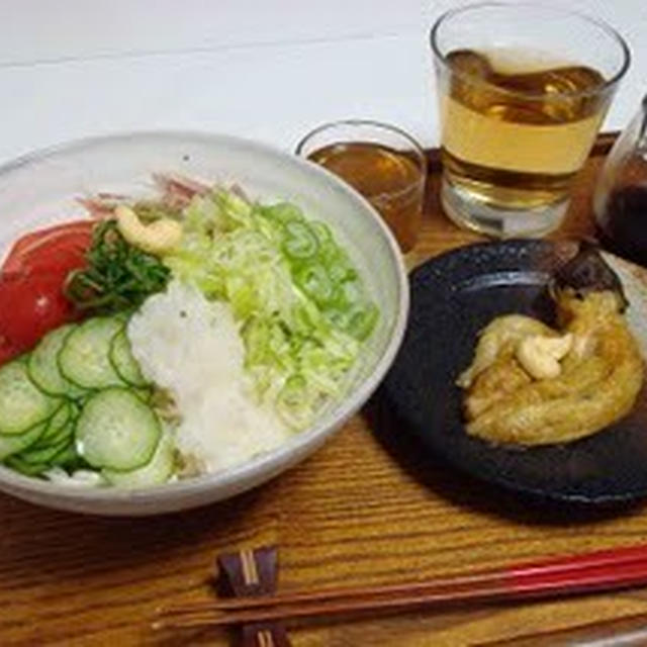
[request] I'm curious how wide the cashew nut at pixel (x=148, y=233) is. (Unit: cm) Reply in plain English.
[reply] The estimated width of the cashew nut at pixel (x=148, y=233) is 1.4 cm.
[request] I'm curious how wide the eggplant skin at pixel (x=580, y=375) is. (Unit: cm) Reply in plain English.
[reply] The estimated width of the eggplant skin at pixel (x=580, y=375) is 8.6 cm.
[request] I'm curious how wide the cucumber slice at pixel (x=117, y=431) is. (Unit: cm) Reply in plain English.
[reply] The estimated width of the cucumber slice at pixel (x=117, y=431) is 3.2 cm.
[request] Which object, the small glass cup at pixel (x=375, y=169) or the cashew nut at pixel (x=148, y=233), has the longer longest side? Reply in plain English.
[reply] Physically, out of the cashew nut at pixel (x=148, y=233) and the small glass cup at pixel (x=375, y=169), the larger is the small glass cup.
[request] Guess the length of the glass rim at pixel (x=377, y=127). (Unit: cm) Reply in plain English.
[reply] From one end to the other, the glass rim at pixel (x=377, y=127) is roughly 6.2 cm.
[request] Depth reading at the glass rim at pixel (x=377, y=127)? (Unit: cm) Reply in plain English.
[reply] The glass rim at pixel (x=377, y=127) has a depth from the camera of 83.1 cm.
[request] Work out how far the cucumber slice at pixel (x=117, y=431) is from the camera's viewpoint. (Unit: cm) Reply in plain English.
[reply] The cucumber slice at pixel (x=117, y=431) sits 63.0 cm from the camera.
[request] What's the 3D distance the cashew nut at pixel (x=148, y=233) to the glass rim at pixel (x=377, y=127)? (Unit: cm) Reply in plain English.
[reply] The direct distance between the cashew nut at pixel (x=148, y=233) and the glass rim at pixel (x=377, y=127) works out to 17.1 cm.
